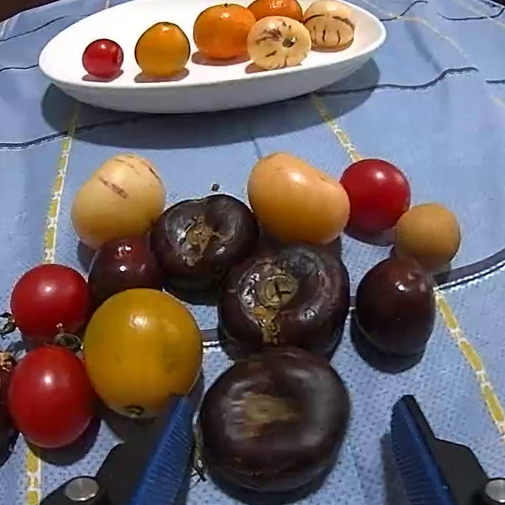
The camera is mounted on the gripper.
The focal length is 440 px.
> If you nudge a selection box from the red tomato at <378, 188> to the dark purple fruit at <275, 418> on this image using arrow keys, do you press left or right?
a: left b: right
a: left
> Measuring x from the photo's centre, increasing to the left, is the red tomato at <378, 188>'s horizontal error negative or positive?
a: positive b: negative
b: negative
> With a depth crop keeping only points closer than some threshold, which of the red tomato at <378, 188> or the dark purple fruit at <275, 418> could be kept while the other is removed?
a: the dark purple fruit b: the red tomato
a: the dark purple fruit
> If a point cloud filter discards everything nearer than a cutoff distance, which of the dark purple fruit at <275, 418> or the red tomato at <378, 188> could survive while the other is cut?
a: the red tomato b: the dark purple fruit
a: the red tomato
